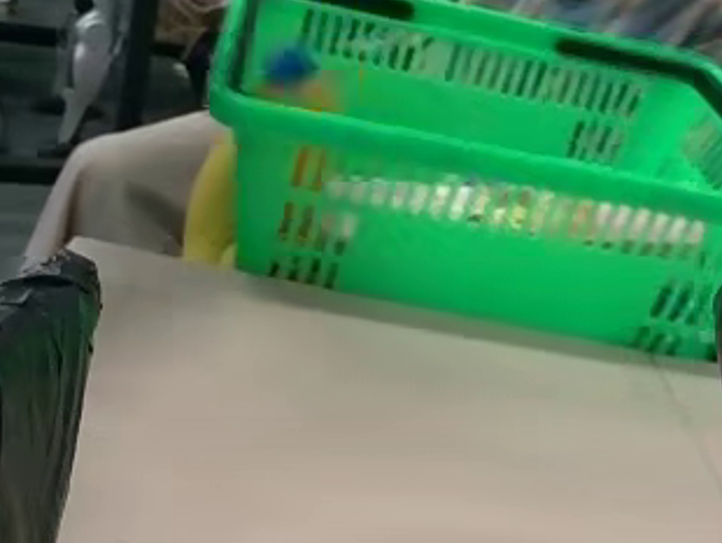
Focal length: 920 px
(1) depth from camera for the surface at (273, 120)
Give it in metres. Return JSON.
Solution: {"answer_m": 0.524}
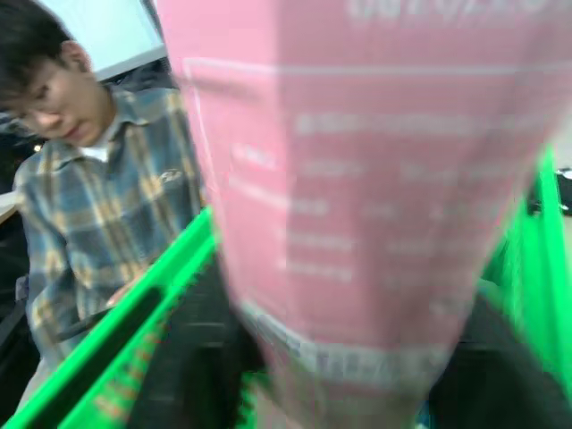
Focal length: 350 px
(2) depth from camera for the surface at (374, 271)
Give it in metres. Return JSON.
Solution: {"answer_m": 0.061}
